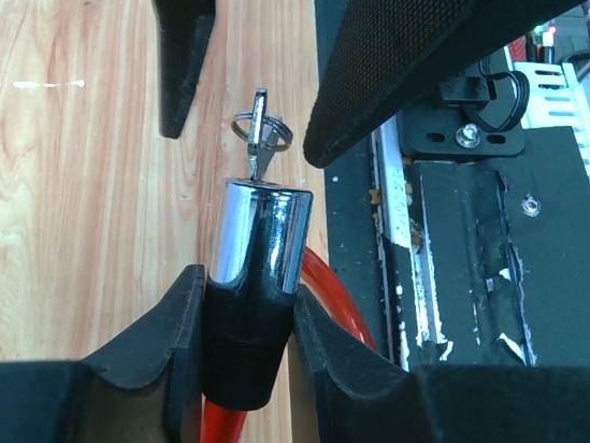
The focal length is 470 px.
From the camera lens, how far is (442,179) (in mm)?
270

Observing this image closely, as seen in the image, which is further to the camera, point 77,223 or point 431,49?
point 77,223

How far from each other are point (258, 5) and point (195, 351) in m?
0.28

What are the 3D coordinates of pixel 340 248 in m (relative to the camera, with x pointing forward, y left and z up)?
(0.268, -0.025, -0.016)

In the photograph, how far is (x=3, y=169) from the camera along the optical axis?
0.25m

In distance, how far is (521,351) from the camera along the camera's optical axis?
234 mm

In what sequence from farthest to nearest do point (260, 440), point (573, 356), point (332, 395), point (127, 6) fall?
point (127, 6) → point (573, 356) → point (260, 440) → point (332, 395)

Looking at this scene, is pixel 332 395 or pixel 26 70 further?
pixel 26 70

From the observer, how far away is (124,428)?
46 millimetres

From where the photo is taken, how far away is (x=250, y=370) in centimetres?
11.6

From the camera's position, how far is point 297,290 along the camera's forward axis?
4.79 inches

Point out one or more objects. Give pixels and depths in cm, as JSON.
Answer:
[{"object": "tiny silvery key", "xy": [260, 131], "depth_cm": 12.3}]

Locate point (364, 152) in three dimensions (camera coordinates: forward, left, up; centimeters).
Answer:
(29.5, -4.3, 4.3)

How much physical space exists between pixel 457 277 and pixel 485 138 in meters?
0.09

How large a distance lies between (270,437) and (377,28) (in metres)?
0.18

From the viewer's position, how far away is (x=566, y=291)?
0.807ft

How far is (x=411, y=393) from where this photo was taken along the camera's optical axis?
40mm

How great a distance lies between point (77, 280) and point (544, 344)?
0.768 ft
